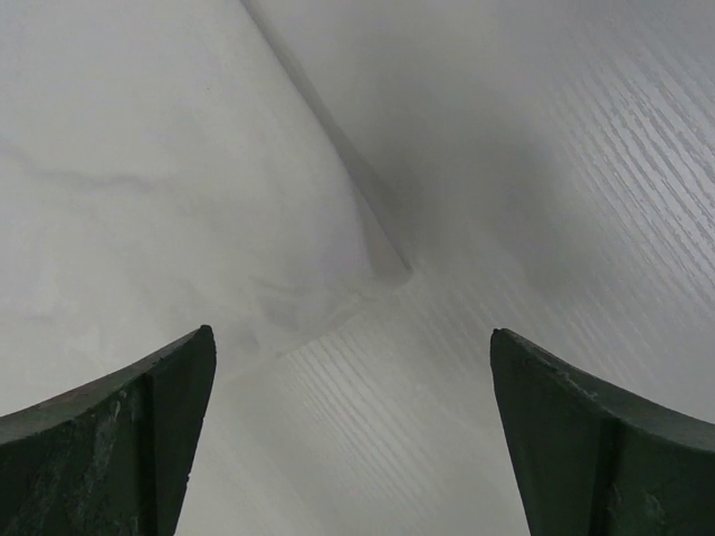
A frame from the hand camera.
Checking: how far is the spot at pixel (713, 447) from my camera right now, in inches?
about 2.4 in
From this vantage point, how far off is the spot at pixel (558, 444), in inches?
about 3.9 in
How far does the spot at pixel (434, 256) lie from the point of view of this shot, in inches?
about 6.9 in
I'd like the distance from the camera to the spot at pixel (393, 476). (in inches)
about 7.9 in
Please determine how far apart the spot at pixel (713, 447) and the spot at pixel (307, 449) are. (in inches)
about 6.9 in
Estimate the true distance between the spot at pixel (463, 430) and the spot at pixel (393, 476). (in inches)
about 1.5 in
